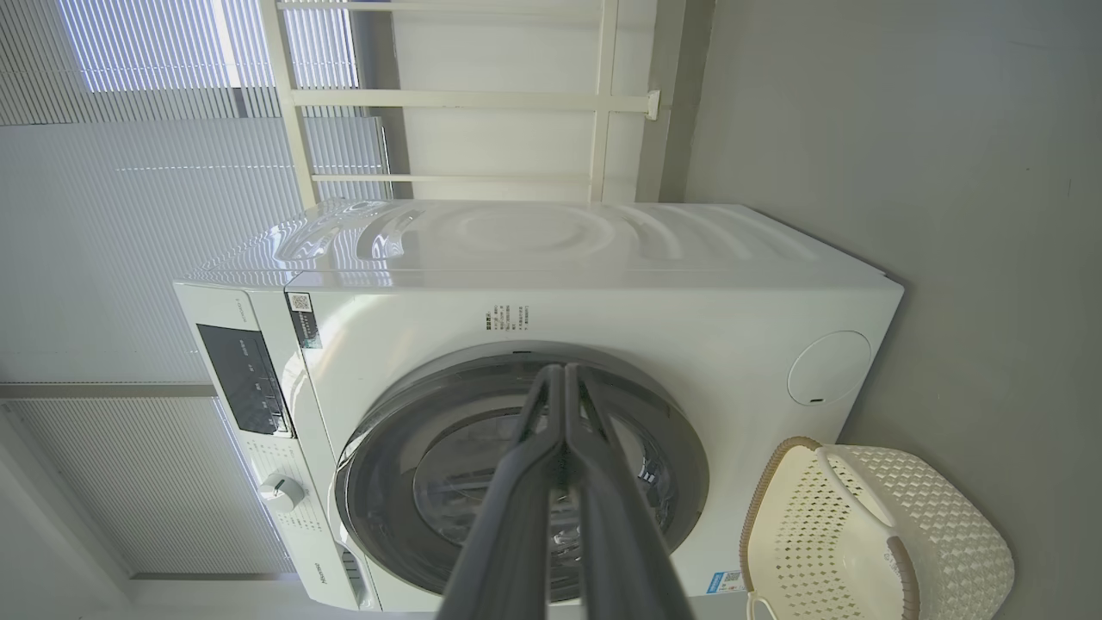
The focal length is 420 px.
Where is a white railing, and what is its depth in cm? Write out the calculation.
Position in the image: (598, 102)
Opposite edges: (280, 104), (658, 95)
Size in pixels = sqrt((658 - 280)**2 + (104 - 95)**2) = 378 px
Physical size ~ 88.4 cm
Depth = focal length * physical size / size in pixels = 420 * 88.4 / 378 = 98.2 cm
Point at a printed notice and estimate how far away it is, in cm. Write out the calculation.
Position in the image: (506, 319)
Opposite edges: (485, 317), (529, 317)
Size in pixels = 529 - 485 = 44 px
Physical size ~ 4.6 cm
Depth = focal length * physical size / size in pixels = 420 * 4.6 / 44 = 43.9 cm
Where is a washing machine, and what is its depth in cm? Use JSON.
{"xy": [384, 317], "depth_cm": 42.6}
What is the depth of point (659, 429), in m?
0.48
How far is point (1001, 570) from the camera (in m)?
0.33
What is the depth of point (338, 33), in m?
0.95
